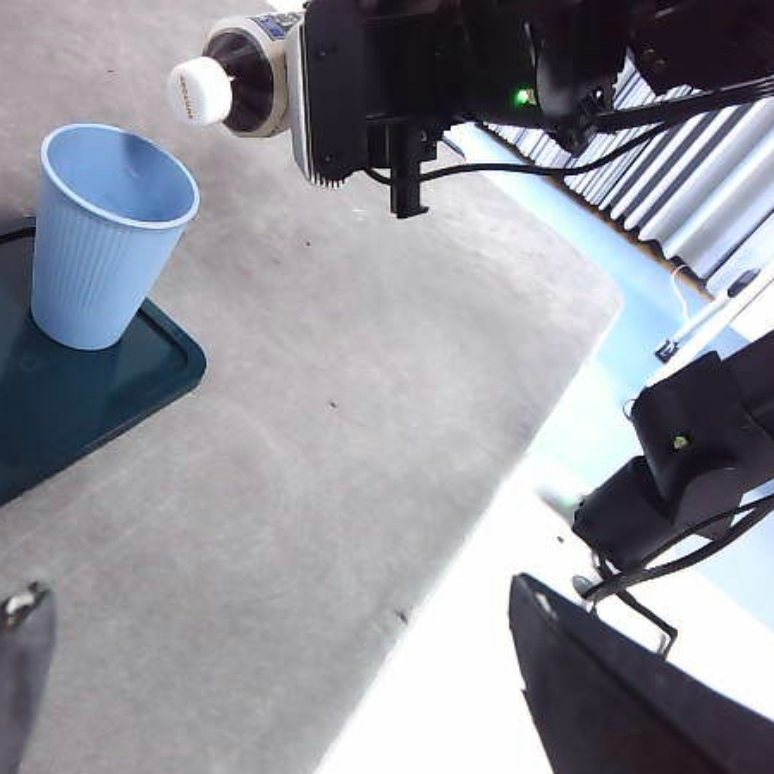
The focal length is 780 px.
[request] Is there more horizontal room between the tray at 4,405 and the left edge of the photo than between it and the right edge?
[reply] no
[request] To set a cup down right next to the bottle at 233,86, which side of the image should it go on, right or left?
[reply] left
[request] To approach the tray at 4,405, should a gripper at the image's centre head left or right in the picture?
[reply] left
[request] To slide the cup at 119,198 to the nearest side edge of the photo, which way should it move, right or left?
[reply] left
